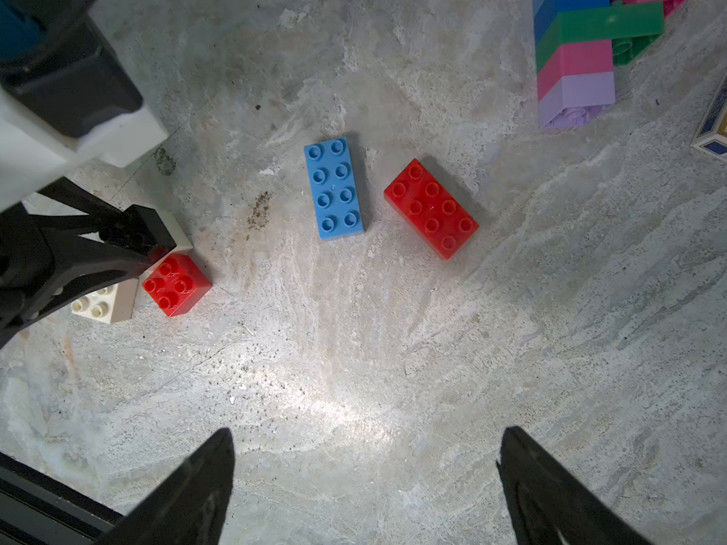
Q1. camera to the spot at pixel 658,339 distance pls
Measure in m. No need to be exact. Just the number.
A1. 0.22

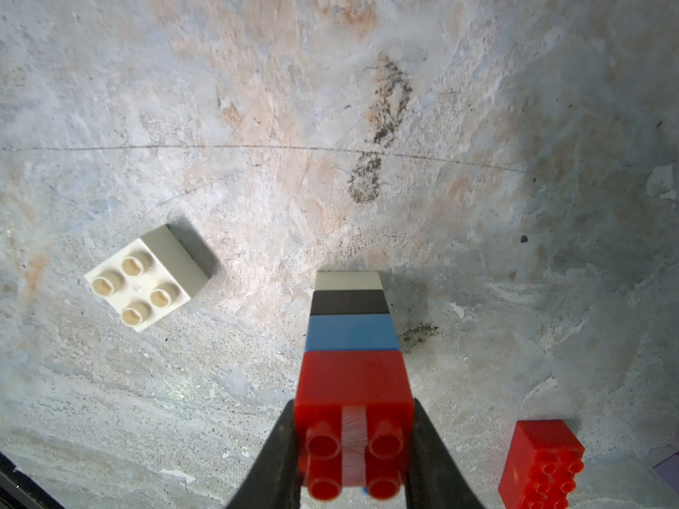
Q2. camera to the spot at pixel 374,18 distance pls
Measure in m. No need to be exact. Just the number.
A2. 0.11

